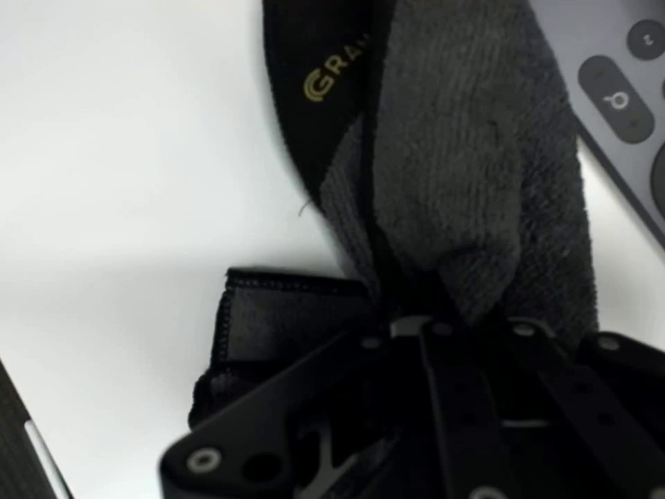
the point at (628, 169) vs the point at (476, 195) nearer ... the point at (476, 195)
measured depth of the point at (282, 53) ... 16.4 centimeters
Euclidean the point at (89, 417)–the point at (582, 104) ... 20.7 centimeters
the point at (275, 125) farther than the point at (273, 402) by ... 8.3 centimeters
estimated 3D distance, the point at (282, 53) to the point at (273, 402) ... 11.3 centimeters
